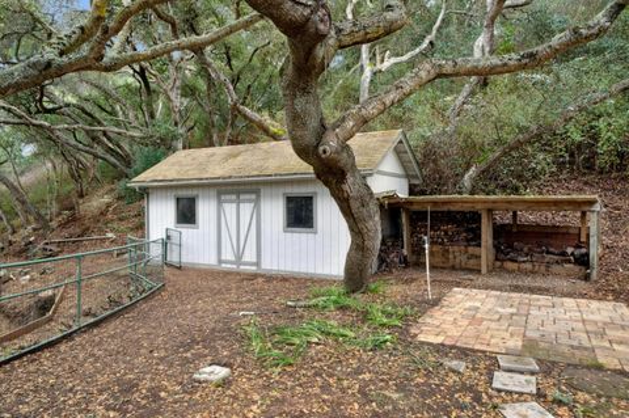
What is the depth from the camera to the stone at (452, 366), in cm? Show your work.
Edge pixels: (442, 361), (466, 368)
True span across the line of sight ≈ 24.7 cm
Span in the image = √((466 - 442)² + (368 - 361)²) = 25 px
Focal length ≈ 390 px
Depth = focal length × true span / span in the image = 390 × 24.7 / 25 = 385.3 cm
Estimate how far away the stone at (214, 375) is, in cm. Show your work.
Edge pixels: (193, 373), (231, 373)
True span across the line of sight ≈ 36.0 cm
Span in the image = 231 - 193 = 38 px
Depth = focal length × true span / span in the image = 390 × 36.0 / 38 = 369.5 cm
